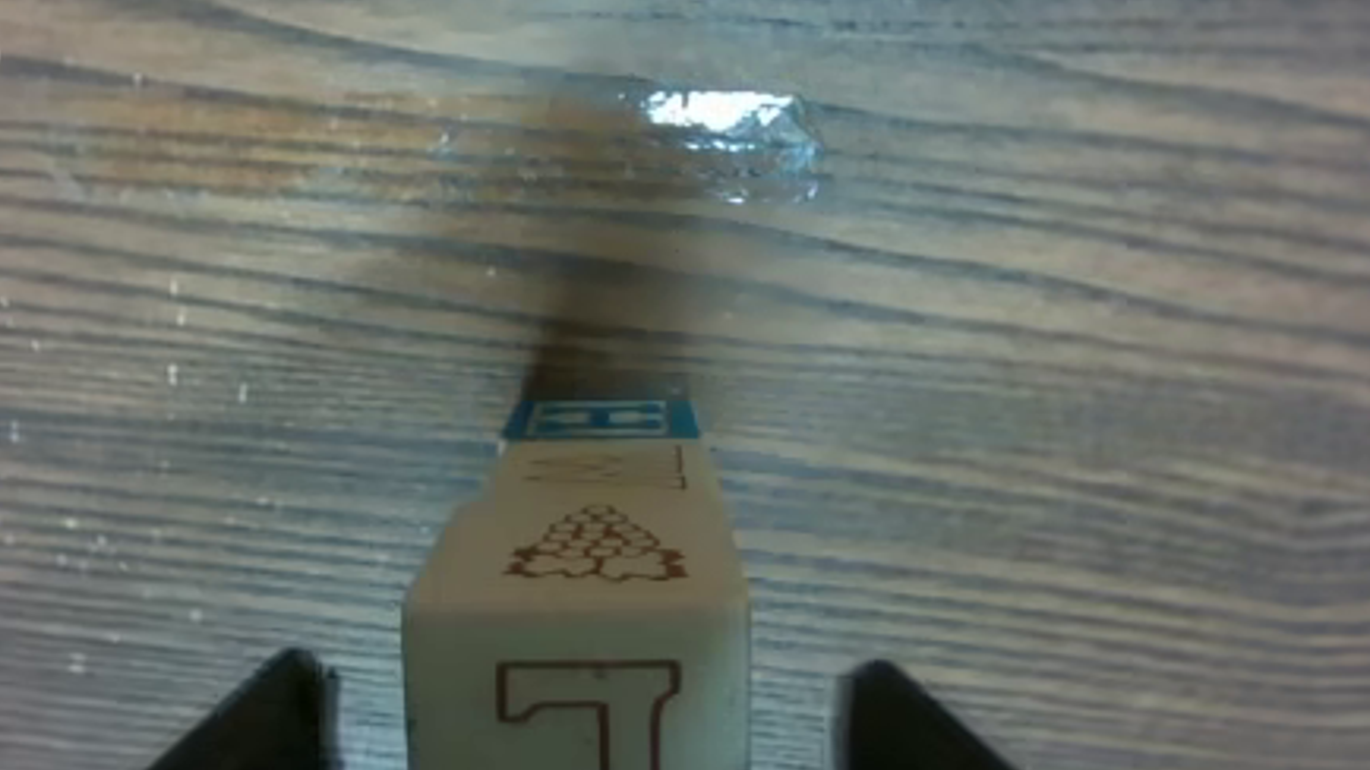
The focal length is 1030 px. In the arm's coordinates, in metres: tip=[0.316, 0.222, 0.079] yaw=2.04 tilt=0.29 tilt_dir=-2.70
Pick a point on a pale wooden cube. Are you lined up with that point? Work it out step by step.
Pale wooden cube: at (576, 610)
Spot straight below the gripper: (610, 709)
Offset right in the picture ~ -0.003 m
Offset up in the picture ~ 0.012 m
Picture right, in the arm's axes = (cos(yaw), sin(yaw)) = (cos(2.04), sin(2.04)) = (-0.452, 0.892)
Picture up, in the arm's axes = (-sin(yaw), cos(yaw)) = (-0.892, -0.452)
Move = offset right * picture right + offset up * picture up = -0.003 * (-0.452, 0.892) + 0.012 * (-0.892, -0.452) = (-0.009, -0.008) m
Goal = tip + move = (0.316, 0.222) + (-0.009, -0.008) = (0.307, 0.214) m
Distance to move = sqrt((-0.009)**2 + (-0.008)**2) = 0.012 m
Lined up (within 0.02 m)? 0.012 < 0.02, so yes
